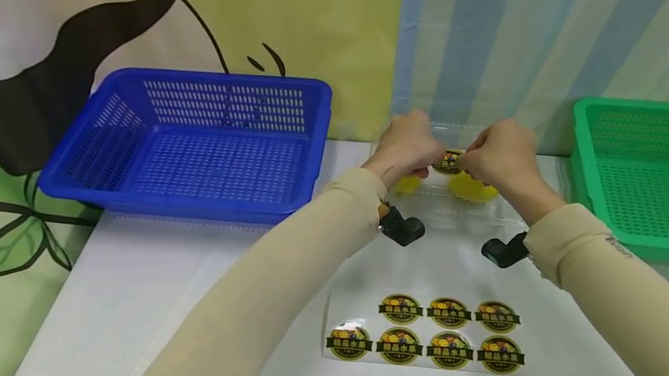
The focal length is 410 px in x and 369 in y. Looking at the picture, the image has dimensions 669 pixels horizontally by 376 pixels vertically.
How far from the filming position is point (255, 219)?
606mm

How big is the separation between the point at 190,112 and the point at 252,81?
13.0 centimetres

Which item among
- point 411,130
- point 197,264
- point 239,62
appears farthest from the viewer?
point 239,62

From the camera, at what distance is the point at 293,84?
2.144 ft

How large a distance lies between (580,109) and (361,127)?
31.7cm

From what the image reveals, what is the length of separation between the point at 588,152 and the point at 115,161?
670 millimetres

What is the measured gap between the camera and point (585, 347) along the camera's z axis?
0.473 m

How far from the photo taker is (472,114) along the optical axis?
617 mm

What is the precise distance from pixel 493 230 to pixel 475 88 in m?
0.222

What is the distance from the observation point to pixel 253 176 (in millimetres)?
656

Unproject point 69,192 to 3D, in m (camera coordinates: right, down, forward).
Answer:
(-0.352, 0.008, 0.566)

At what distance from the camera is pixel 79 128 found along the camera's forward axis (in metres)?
0.594

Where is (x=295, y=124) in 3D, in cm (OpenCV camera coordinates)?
(-6.3, -11.4, 69.8)

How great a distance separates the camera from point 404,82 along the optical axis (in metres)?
0.585

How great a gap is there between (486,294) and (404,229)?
0.627 ft

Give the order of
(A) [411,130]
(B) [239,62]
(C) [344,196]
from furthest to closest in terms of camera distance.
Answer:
1. (B) [239,62]
2. (A) [411,130]
3. (C) [344,196]

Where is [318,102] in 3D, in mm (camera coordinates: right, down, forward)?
(-23, -137, 621)

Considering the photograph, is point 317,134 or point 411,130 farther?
point 317,134

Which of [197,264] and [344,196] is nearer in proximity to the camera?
[344,196]

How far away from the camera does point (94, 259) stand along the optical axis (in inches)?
22.68

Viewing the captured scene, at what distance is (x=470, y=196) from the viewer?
59.8 centimetres

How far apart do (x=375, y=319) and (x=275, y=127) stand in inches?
15.20

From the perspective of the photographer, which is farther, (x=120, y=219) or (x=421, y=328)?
(x=120, y=219)
